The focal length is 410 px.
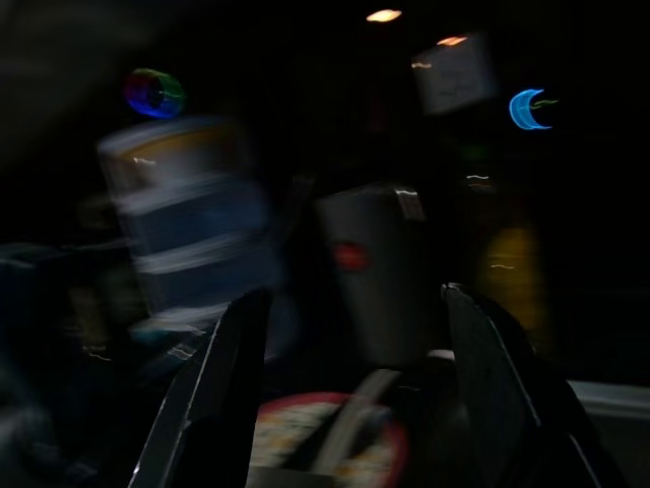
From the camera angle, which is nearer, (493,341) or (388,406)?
(493,341)

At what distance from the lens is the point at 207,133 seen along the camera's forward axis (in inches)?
26.25

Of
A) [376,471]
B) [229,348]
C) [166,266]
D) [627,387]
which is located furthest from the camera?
[166,266]

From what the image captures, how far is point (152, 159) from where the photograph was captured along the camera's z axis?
0.637 m

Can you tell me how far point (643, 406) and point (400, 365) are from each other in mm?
248

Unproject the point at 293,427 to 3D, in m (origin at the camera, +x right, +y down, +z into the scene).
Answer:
(-0.035, 0.213, 0.446)

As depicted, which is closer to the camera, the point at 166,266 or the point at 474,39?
the point at 474,39

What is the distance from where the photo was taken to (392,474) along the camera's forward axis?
333 millimetres

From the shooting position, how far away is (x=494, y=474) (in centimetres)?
7.3

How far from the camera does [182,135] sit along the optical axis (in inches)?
25.57

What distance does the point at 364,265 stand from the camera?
0.520m

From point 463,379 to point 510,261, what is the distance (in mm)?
436

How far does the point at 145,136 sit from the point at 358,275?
38.9cm

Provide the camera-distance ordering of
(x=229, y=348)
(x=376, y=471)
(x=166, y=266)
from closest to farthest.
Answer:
(x=229, y=348) < (x=376, y=471) < (x=166, y=266)

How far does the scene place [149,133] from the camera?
63.0 centimetres

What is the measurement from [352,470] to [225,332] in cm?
33.9

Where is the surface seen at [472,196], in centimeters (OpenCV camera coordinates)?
(17.5, -4.3, 48.6)

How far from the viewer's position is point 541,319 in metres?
0.481

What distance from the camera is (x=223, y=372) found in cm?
7.1

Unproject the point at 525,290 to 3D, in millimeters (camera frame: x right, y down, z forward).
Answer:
(236, 68, 482)

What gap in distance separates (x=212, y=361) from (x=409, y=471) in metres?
0.350

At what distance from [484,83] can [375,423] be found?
0.416 m

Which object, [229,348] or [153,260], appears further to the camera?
[153,260]
